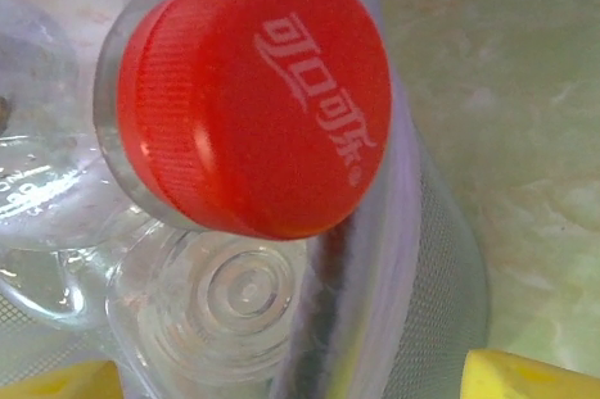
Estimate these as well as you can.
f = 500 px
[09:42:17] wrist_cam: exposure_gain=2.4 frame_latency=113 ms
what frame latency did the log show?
the log shows a frame latency of 113 ms.

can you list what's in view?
clear plastic bottles, a red cap with white writing, a mesh container with a clear rim, a greenish marbled surface, yellow gripper tips

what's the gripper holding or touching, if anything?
nothing that i can see

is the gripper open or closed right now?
it's open, with a wide gap between the two fingers.

How much should the end effector move right or left, up or down, and forward or back to get to the spot at <252, 94>? No need to be exact. Reply in plain English.
0 inches left, 2 inches up and 1 inch back from the fingertips.

